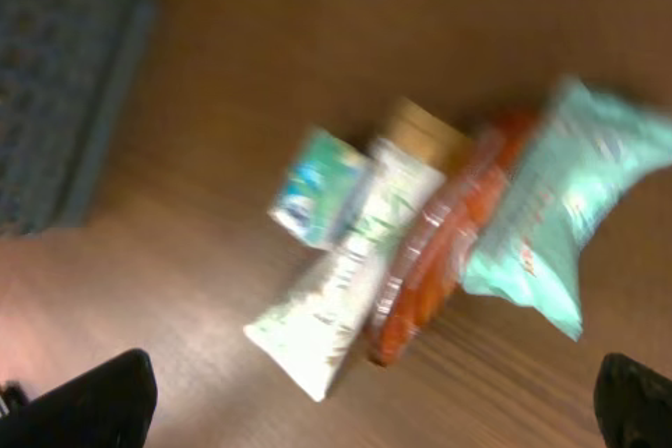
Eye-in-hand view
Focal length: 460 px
[request] Should the end effector go left or right so it's aligned with the tube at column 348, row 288?
[reply] Left
[request] Please estimate the fingertips' distance from the orange-red packet at column 440, row 251.
[reply] 0.170 meters
[request] Looking at the image, how far left or right of the fingertips is the teal packet at column 566, row 211?
[reply] 0.089 meters right
[request] Along the gripper's pointing direction, would the teal packet at column 566, row 211 lie beyond a 0.3 meters advance? Write 1 for yes and 0 for no.
[reply] 0
[request] How far from the camera would you say the tube is?
[reply] 0.286 meters
